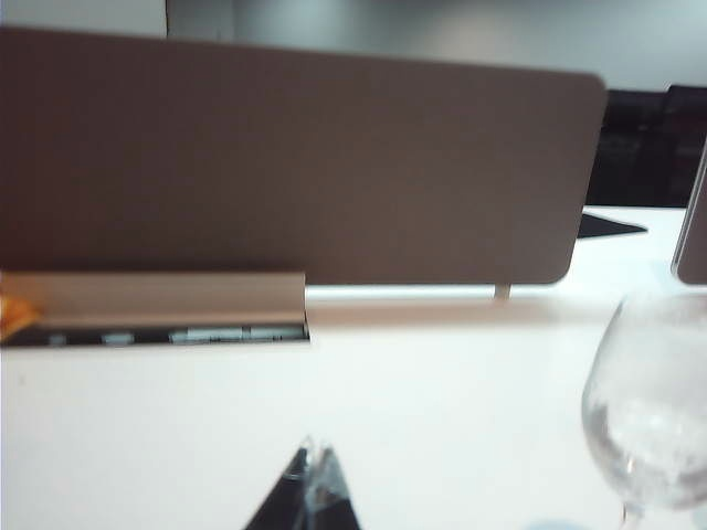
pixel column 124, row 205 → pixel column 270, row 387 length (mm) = 303
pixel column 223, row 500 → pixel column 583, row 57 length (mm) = 3748
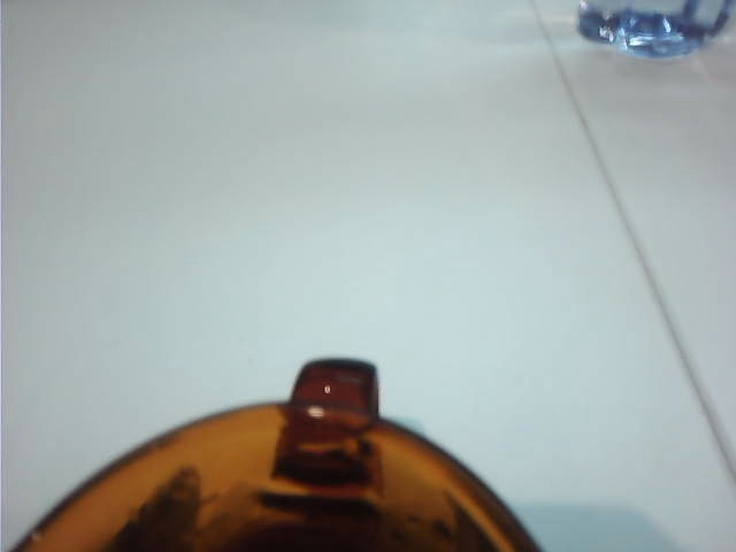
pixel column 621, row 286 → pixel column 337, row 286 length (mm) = 80
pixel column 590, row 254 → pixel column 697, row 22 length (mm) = 132
